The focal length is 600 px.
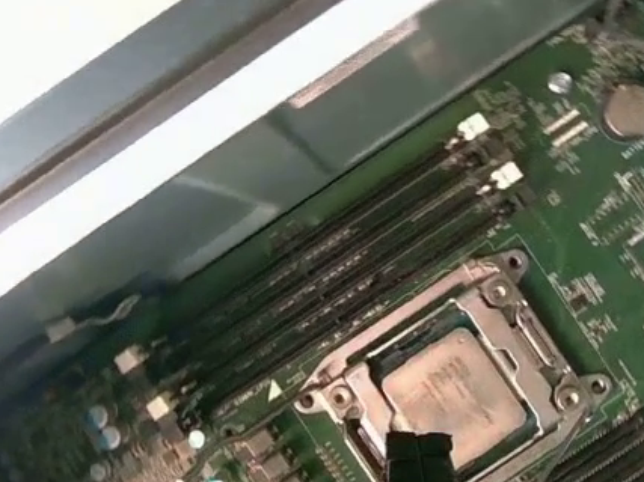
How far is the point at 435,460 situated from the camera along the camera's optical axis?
129 mm

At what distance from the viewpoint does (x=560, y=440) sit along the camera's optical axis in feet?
0.707

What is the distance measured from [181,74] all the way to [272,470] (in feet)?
0.588

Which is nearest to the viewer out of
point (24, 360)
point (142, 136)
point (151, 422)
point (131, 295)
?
point (142, 136)

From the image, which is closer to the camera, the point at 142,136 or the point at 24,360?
the point at 142,136

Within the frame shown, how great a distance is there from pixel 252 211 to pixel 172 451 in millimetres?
97

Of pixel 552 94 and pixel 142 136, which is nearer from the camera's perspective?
pixel 142 136

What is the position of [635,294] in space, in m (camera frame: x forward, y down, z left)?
(0.213, 0.020, -0.117)

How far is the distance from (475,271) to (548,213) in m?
0.035

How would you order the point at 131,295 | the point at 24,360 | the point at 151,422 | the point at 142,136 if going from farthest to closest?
the point at 151,422, the point at 131,295, the point at 24,360, the point at 142,136

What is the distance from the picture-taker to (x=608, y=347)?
214 millimetres

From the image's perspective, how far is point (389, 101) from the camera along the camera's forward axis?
0.171 meters

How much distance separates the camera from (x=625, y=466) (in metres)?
0.210

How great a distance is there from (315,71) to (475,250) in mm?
156

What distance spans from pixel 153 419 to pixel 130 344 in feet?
0.098

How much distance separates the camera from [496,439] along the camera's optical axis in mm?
211

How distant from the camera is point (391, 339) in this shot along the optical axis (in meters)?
0.220

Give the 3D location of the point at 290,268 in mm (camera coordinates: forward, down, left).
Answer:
(227, 10, 11)

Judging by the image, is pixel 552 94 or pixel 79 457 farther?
pixel 79 457

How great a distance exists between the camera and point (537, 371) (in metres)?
0.210

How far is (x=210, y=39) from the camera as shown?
7.8cm

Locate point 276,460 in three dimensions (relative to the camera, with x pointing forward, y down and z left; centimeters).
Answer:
(22.3, 8.0, 1.6)
